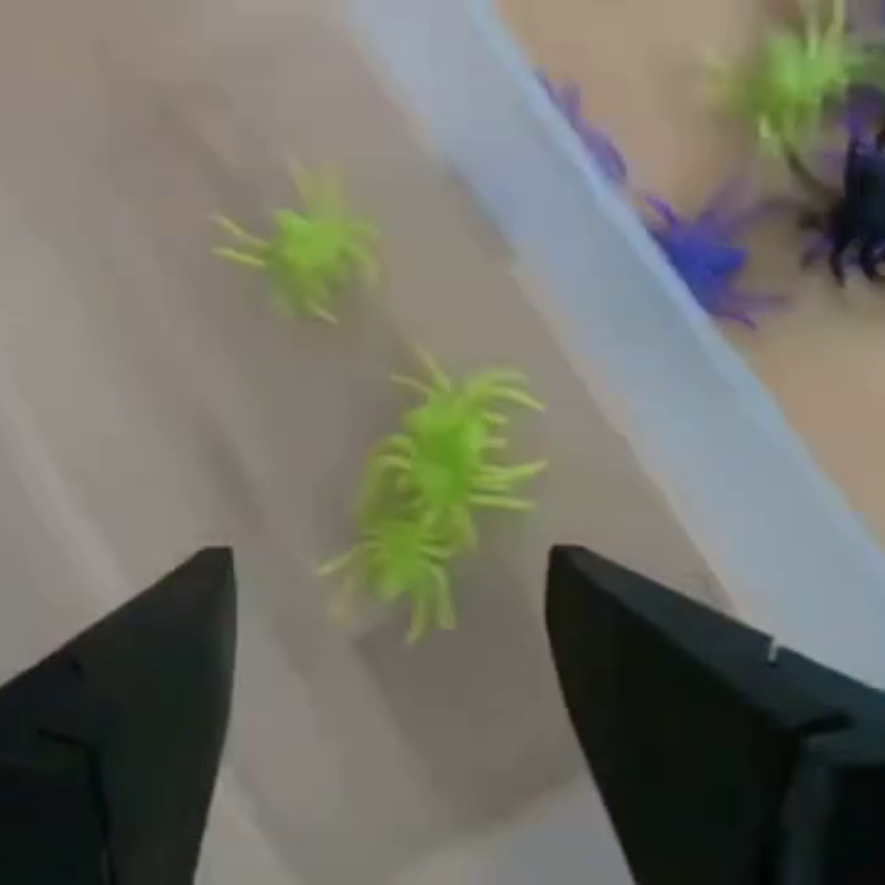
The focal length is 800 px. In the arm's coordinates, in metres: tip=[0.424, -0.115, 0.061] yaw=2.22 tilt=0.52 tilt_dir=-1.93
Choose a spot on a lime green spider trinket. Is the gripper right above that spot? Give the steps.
Lime green spider trinket: at (436, 480)
Going straight down, the gripper lands at: (457, 553)
Offset right in the image ~ -0.004 m
Offset up in the image ~ 0.015 m
Image right, in the arm's axes = (cos(yaw), sin(yaw)) = (cos(2.22), sin(2.22)) = (-0.605, 0.797)
Image up, in the arm's axes = (-sin(yaw), cos(yaw)) = (-0.797, -0.605)
Move = offset right * image right + offset up * image up = -0.004 * (-0.605, 0.797) + 0.015 * (-0.797, -0.605) = (-0.010, -0.012) m
Goal = tip + move = (0.424, -0.115) + (-0.010, -0.012) = (0.414, -0.127) m
Distance to move = sqrt((-0.010)**2 + (-0.012)**2) = 0.016 m
Lined up (within 0.02 m)? 0.016 < 0.02, so yes
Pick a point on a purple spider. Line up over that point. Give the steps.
Purple spider: at (709, 259)
Going straight down, the gripper lands at: (457, 553)
Offset right in the image ~ 0.048 m
Offset up in the image ~ 0.057 m
Image right, in the arm's axes = (cos(yaw), sin(yaw)) = (cos(2.22), sin(2.22)) = (-0.605, 0.797)
Image up, in the arm's axes = (-sin(yaw), cos(yaw)) = (-0.797, -0.605)
Move = offset right * image right + offset up * image up = 0.048 * (-0.605, 0.797) + 0.057 * (-0.797, -0.605) = (-0.074, 0.004) m
Goal = tip + move = (0.424, -0.115) + (-0.074, 0.004) = (0.350, -0.111) m
Distance to move = sqrt((-0.074)**2 + 0.004**2) = 0.074 m
Already lined up (within 0.02 m)? 0.074 >= 0.02, so no
